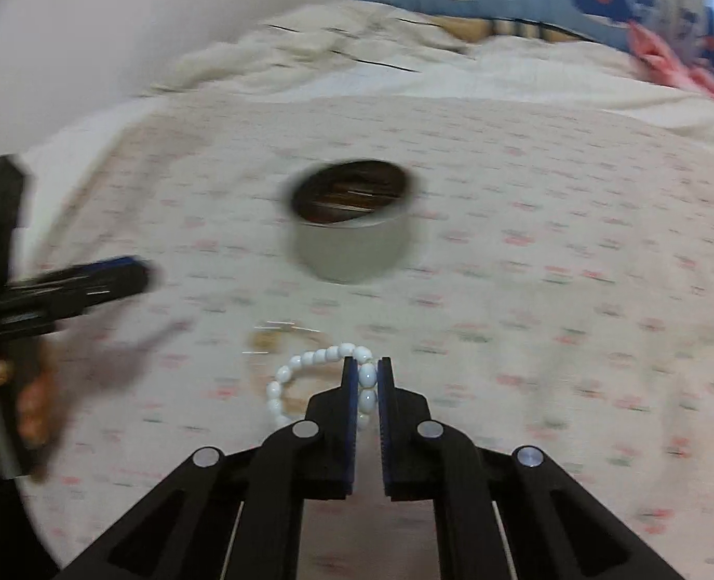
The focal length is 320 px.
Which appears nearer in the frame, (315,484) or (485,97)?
(315,484)

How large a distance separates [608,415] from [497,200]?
7.26 inches

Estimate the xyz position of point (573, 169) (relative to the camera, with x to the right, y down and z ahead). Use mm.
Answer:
(218, -123, 253)

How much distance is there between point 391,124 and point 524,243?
266mm

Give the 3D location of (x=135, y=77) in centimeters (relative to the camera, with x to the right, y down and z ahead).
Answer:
(-57.2, -54.0, 52.9)

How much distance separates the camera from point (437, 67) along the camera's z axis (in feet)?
1.66

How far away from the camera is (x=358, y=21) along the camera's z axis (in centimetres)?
69.4

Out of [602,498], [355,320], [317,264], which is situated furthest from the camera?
[317,264]

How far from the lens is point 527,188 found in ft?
0.79

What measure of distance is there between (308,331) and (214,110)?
21.28 inches

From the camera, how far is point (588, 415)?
12.1 cm

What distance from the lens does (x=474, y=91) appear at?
1.510 feet

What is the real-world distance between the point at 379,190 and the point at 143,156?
40.0cm

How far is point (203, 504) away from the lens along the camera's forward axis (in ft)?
0.17

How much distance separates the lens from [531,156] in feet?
0.91

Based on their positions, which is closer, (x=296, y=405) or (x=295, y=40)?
(x=296, y=405)

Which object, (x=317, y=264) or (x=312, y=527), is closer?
(x=312, y=527)

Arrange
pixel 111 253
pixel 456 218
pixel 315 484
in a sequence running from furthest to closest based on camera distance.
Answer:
1. pixel 111 253
2. pixel 456 218
3. pixel 315 484

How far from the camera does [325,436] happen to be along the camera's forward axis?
7.7cm

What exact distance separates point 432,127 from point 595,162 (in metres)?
0.20

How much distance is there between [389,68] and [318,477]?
742 millimetres

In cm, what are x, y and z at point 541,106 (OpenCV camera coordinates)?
(26.6, -26.9, 35.3)

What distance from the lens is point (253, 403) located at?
0.17 meters
